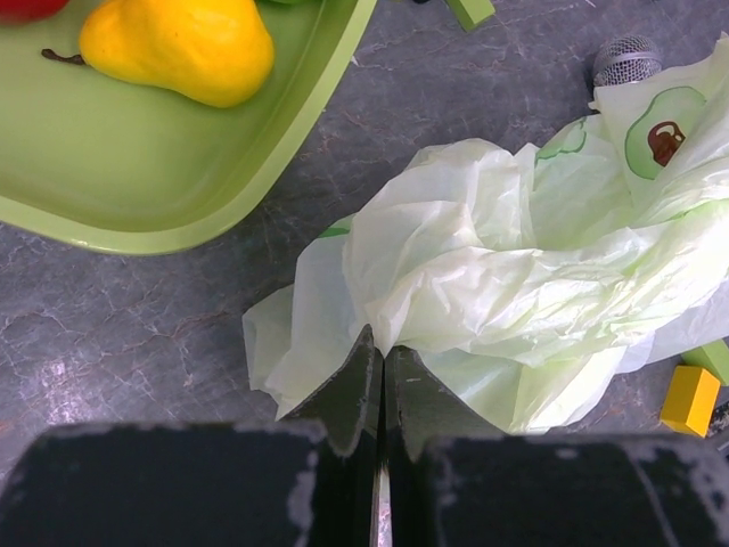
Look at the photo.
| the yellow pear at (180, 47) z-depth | 224 millimetres |
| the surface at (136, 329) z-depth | 261 millimetres |
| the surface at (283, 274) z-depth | 292 millimetres |
